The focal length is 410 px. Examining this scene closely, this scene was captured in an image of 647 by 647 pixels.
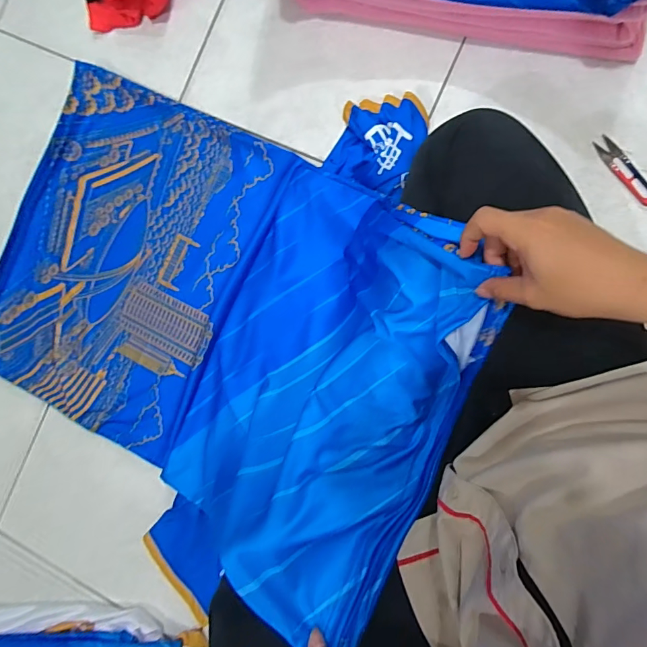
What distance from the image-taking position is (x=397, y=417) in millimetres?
496

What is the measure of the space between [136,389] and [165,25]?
0.625 meters

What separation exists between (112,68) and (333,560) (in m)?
0.846

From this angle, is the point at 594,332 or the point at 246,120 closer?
the point at 594,332

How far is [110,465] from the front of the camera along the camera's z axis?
0.780m

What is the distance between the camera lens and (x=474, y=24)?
0.567 metres

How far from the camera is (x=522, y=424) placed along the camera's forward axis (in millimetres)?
404

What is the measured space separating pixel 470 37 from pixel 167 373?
71.4 cm

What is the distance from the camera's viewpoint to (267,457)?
55.5 cm

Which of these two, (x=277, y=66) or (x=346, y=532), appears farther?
(x=277, y=66)

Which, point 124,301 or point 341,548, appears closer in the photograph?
point 341,548

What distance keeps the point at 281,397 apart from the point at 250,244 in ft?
0.798

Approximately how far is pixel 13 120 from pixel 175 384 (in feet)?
2.046

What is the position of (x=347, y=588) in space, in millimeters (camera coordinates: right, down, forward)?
(31, 293, 490)

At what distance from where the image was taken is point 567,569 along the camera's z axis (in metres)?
0.298

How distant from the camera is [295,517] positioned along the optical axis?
0.497 m

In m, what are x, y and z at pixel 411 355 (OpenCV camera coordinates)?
(0.103, 0.035, 0.473)

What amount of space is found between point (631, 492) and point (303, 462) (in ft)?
1.141

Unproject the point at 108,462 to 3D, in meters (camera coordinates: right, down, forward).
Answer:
(-0.366, 0.235, 0.776)

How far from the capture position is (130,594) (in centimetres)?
76.5

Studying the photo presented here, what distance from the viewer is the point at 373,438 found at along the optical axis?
19.91 inches

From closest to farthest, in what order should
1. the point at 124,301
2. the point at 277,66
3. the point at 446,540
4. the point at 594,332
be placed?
the point at 446,540
the point at 594,332
the point at 277,66
the point at 124,301

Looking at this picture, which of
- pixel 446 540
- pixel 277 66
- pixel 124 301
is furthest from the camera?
pixel 124 301
